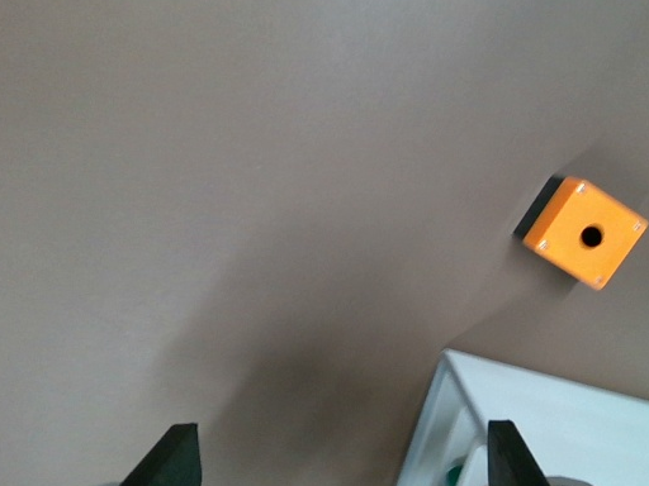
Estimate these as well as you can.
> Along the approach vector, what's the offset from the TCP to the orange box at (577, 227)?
Around 27.4 centimeters.
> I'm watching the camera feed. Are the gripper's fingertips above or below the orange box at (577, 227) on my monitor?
Below.
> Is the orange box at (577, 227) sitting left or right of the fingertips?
Right.
